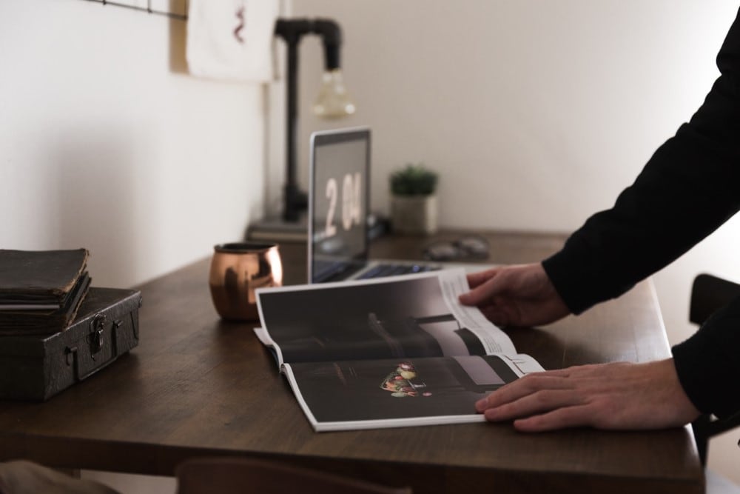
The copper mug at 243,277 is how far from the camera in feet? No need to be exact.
5
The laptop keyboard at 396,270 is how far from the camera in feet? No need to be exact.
7
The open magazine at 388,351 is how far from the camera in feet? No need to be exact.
5
